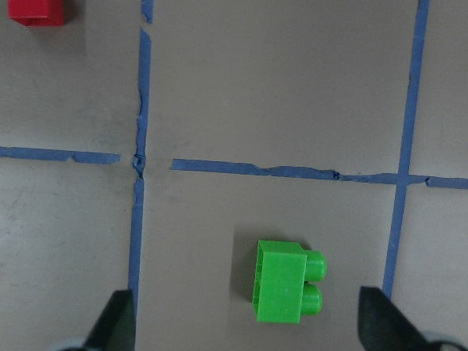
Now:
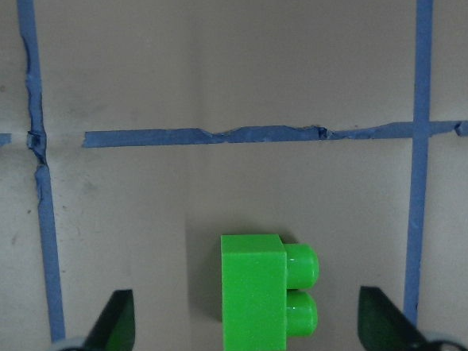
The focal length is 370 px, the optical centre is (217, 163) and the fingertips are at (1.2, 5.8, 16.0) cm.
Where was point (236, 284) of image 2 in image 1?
[270, 274]
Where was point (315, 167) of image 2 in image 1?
[329, 198]
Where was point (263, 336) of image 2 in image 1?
[285, 312]
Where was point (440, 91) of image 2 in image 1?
[417, 155]
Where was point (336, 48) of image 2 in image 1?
[351, 120]
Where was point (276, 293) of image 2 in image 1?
[296, 283]
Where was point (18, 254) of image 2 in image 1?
[113, 240]
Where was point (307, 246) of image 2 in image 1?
[320, 252]
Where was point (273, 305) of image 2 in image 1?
[294, 291]
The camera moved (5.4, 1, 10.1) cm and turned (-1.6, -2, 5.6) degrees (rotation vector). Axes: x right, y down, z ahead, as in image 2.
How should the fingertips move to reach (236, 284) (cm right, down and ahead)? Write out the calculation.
In image 1: (270, 274)
Lens distortion: small
Without the rotation = (270, 274) rotated by (1.6, 2, -5.6) degrees = (293, 257)
Shift in x = 293 - 236 = 57 px
Pixels from centre = 293 - 217 = 76 px
Depth = (focal length * move right - pixels from centre * move ahead) / shift = (370 * 5.4 - 76 * 10.1) / 57 = (1998 - 767.6) / 57 = 1230.4 / 57 = 21.6 cm
Right of the camera = (x - centre x) * depth / focal length = (236 - 217) * 21.6 / 370 = 1.1 cm
Down from the camera = (y - centre y) * depth / focal length = (284 - 163) * 21.6 / 370 = 7.1 cm
From the fingertips = (right, down, depth) - fingertips = (1.1, 7.1, 21.6) - (1.2, 5.8, 16.0) = (-0.1, 1.3, 5.6) cm
Between the fingers? no
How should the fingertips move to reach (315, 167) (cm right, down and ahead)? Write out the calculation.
In image 1: (329, 198)
Lens distortion: small
Without the rotation = (329, 198) rotated by (1.6, 2, -5.6) degrees = (345, 176)
Shift in x = 345 - 315 = 30 px
Pixels from centre = 345 - 217 = 128 px
Depth = (focal length * move right - pixels from centre * move ahead) / shift = (370 * 5.4 - 128 * 10.1) / 30 = (1998 - 1292.8) / 30 = 705.2 / 30 = 23.5 cm
Right of the camera = (x - centre x) * depth / focal length = (315 - 217) * 23.5 / 370 = 6.2 cm
Down from the camera = (y - centre y) * depth / focal length = (167 - 163) * 23.5 / 370 = 0.3 cm
From the fingertips = (right, down, depth) - fingertips = (6.2, 0.3, 23.5) - (1.2, 5.8, 16.0) = (5.0, -5.5, 7.5) cm
Between the fingers? no
